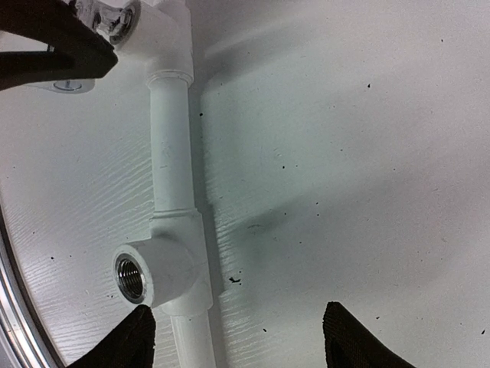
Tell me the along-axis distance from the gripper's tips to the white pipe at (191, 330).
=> The white pipe at (191, 330): 1.2 inches.
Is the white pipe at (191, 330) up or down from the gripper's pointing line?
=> It's down.
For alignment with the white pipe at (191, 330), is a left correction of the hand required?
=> Yes.
